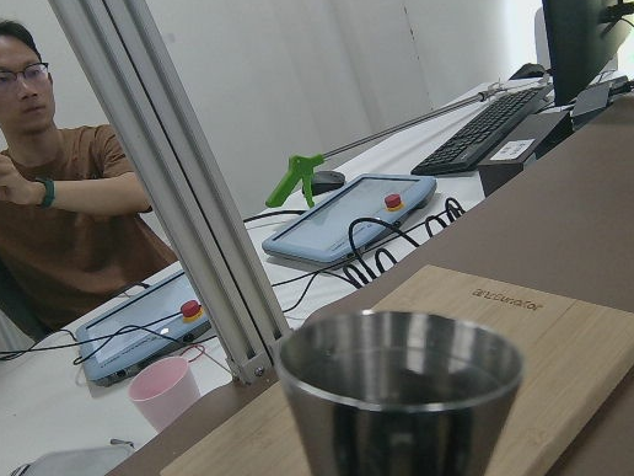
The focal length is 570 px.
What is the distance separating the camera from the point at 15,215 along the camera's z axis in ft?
4.361

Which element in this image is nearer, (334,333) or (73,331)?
(334,333)

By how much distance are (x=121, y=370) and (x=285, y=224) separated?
461 millimetres

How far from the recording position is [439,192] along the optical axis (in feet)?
3.490

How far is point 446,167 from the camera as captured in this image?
1120 mm

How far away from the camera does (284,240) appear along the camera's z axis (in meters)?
1.065

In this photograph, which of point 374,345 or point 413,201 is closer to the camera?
point 374,345

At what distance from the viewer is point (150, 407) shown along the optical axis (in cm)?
64.2

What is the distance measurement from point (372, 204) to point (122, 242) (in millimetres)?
688

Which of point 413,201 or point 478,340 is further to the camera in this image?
point 413,201

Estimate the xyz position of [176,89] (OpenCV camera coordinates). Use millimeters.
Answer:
(-116, -123, 478)

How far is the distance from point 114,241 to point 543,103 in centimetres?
105.5

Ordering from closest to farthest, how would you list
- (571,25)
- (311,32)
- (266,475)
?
(266,475)
(571,25)
(311,32)

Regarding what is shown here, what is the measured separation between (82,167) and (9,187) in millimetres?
340

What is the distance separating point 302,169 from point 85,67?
0.785 m

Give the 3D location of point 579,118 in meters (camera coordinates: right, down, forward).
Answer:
(0.489, -0.222, 1.047)

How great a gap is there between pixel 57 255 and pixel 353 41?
1638 millimetres

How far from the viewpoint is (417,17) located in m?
2.264

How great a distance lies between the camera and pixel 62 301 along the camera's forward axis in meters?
1.410

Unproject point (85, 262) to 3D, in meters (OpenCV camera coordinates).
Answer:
(-0.558, 0.060, 1.404)

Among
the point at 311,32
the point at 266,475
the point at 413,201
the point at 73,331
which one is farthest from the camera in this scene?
the point at 311,32

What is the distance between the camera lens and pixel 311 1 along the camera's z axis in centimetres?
253.6

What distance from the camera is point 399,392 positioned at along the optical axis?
0.388 ft
